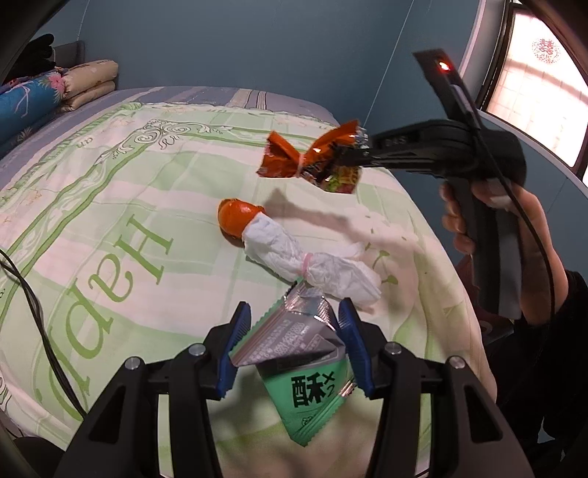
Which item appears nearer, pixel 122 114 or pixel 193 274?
pixel 193 274

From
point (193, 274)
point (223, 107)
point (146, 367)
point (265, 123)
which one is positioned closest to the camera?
point (146, 367)

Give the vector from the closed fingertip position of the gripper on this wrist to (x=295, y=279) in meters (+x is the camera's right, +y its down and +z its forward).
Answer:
(0.002, -0.006, 0.083)

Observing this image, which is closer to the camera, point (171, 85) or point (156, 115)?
point (156, 115)

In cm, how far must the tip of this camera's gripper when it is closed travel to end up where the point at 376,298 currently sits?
11.1

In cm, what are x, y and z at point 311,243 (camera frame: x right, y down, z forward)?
(2.1, -0.7, 27.0)

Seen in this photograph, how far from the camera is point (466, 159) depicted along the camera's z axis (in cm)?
10.5

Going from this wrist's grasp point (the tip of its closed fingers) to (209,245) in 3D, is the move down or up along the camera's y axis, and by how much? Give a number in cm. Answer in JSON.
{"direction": "up", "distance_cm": 3.9}

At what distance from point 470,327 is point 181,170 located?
1.631 feet

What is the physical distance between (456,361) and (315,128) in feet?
2.220

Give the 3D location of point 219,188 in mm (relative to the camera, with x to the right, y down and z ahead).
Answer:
(-111, -90, 313)

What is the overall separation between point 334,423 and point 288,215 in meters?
0.250

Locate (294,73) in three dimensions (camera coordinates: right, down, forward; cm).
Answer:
(0.2, -124.9, 124.1)

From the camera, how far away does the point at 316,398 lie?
0.302 ft

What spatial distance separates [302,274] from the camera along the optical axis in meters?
0.210

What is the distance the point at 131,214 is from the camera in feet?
0.763

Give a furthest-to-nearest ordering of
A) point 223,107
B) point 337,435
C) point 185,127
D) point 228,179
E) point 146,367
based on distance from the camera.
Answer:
point 223,107
point 185,127
point 228,179
point 337,435
point 146,367

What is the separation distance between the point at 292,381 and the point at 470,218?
16.5cm

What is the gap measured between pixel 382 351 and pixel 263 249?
0.156 meters

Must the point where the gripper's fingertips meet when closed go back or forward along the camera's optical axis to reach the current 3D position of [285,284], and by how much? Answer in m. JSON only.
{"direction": "forward", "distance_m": 0.086}

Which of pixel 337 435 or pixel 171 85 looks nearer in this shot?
pixel 337 435

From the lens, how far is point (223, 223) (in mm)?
237

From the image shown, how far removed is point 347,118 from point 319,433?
183.2 cm

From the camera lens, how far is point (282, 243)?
209 mm

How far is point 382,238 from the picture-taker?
303 mm

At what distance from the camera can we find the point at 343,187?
254 millimetres

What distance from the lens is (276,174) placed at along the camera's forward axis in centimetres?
25.1
